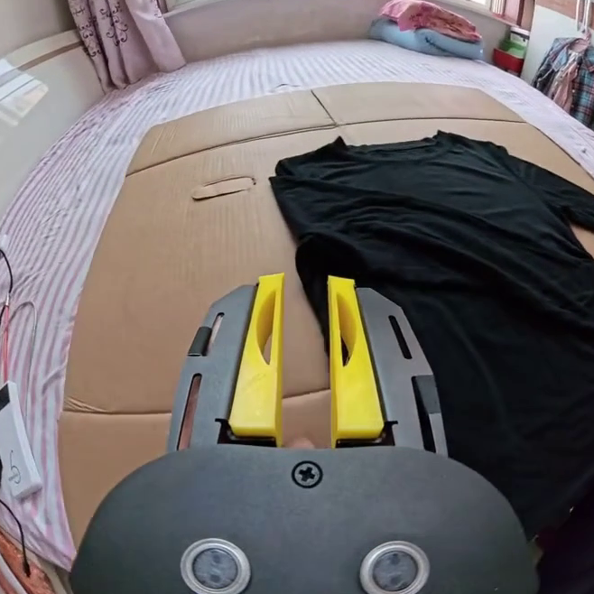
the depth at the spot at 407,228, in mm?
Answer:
Approximately 378mm
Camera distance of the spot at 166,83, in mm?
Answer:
Approximately 1101mm
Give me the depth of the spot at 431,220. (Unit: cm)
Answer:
Approximately 38.1cm
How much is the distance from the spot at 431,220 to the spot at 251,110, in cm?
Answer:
Approximately 65.9cm
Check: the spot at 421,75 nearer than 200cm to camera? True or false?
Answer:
True
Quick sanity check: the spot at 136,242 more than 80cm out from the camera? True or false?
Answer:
False
